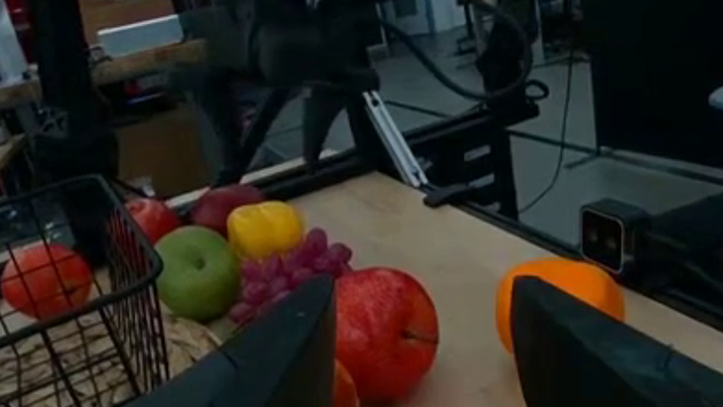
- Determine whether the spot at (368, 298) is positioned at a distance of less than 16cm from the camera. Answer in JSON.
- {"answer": false}
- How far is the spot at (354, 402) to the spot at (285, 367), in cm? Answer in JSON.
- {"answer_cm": 27.6}
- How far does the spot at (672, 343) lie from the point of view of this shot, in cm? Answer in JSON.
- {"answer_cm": 37.4}
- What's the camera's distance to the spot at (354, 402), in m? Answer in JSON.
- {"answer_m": 0.331}
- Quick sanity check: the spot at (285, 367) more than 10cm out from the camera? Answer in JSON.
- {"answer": false}
